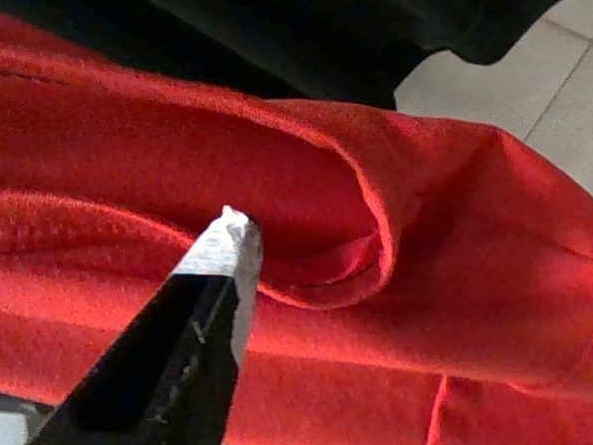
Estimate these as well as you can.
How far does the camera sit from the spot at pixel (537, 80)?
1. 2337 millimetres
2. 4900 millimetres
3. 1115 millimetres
3
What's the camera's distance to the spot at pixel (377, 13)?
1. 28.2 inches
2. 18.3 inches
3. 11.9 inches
2
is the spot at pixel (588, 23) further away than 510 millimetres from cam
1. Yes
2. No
1
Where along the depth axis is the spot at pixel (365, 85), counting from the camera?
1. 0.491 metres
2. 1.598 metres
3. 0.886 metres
1
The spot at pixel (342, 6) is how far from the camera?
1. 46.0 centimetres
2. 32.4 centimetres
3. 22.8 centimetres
1
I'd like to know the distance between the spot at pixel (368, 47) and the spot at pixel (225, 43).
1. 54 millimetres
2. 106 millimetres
2
